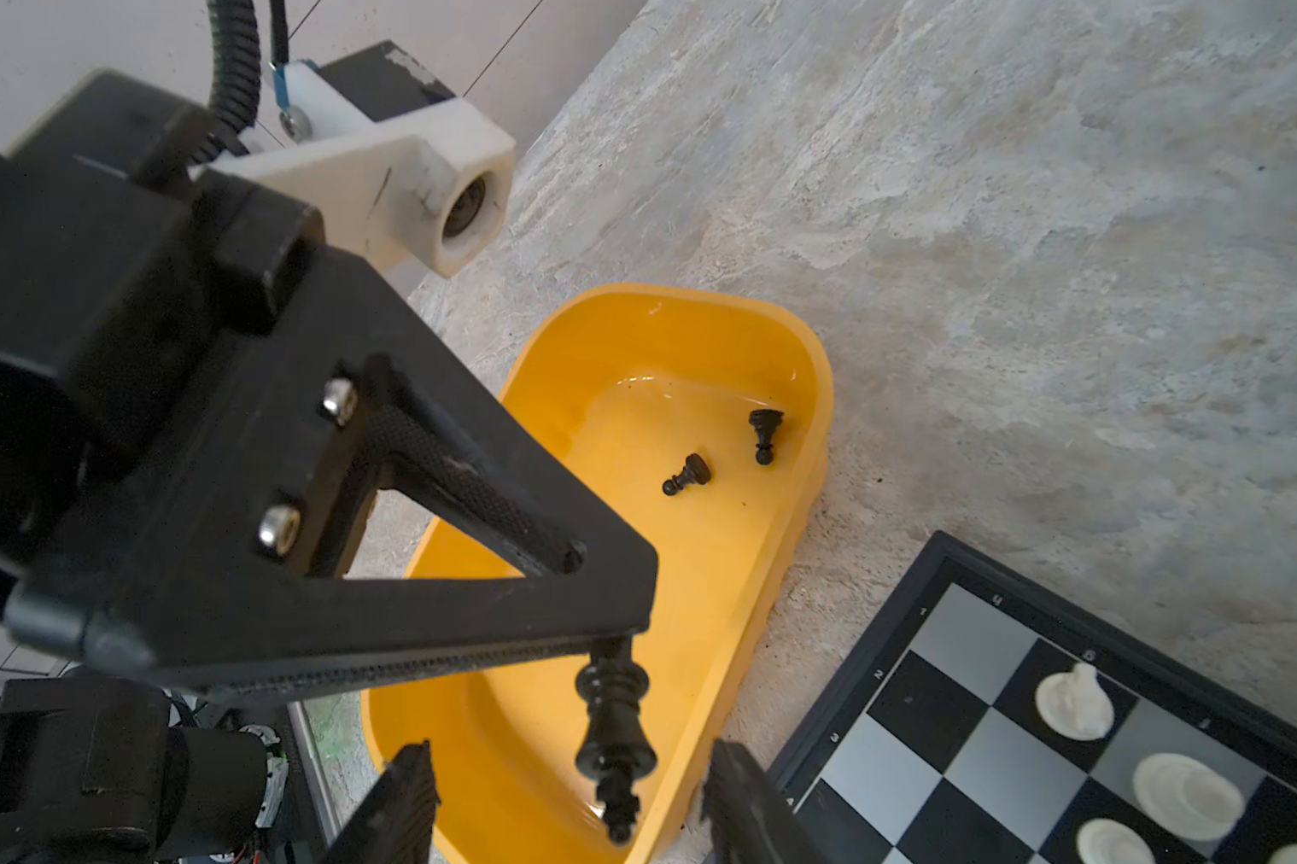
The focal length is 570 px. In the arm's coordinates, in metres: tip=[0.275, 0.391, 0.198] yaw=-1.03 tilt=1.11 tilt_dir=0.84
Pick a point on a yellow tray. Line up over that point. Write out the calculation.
Yellow tray: at (797, 464)
Spot straight below the gripper: (792, 806)
Offset right in the image ≈ 0.037 m
Offset up in the image ≈ 0.099 m
Image right, in the arm's axes = (cos(yaw), sin(yaw)) = (cos(-1.03), sin(-1.03)) = (0.515, -0.857)
Image up, in the arm's axes = (-sin(yaw), cos(yaw)) = (0.857, 0.515)
Move = offset right × image right + offset up × image up = 0.037 × (0.515, -0.857) + 0.099 × (0.857, 0.515) = (0.104, 0.019) m
New position = tip + move = (0.275, 0.391) + (0.104, 0.019) = (0.379, 0.410) m
Distance to move = √(0.104² + 0.019²) = 0.106 m
Already lined up (within 0.02 m)? 0.106 ≥ 0.02, so no
